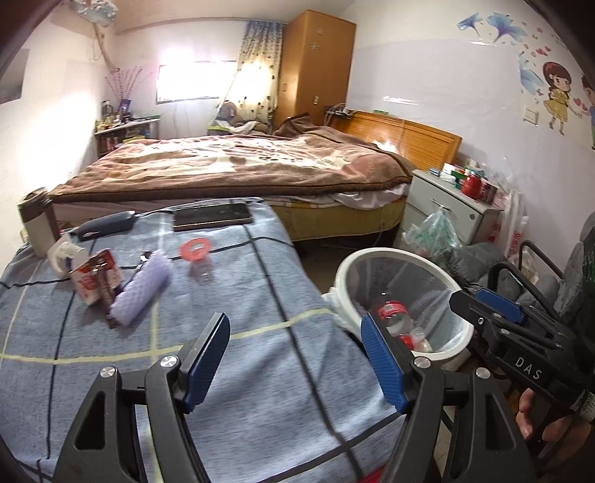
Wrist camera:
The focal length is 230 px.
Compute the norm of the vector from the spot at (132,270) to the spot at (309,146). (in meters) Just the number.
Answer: 1.63
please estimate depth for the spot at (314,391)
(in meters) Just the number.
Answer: 0.19
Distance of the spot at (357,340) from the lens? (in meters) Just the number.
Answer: 0.26
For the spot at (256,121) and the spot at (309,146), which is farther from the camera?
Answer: spot at (256,121)
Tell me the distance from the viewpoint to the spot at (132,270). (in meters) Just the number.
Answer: 0.29
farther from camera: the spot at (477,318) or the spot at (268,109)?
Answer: spot at (268,109)
